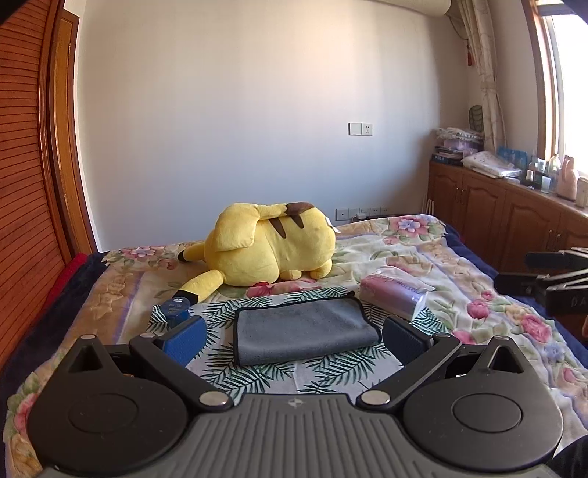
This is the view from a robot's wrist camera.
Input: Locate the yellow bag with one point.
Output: not in the image
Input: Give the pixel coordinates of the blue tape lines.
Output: not in the image
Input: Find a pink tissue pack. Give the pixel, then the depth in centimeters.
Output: (393, 296), 60 centimetres
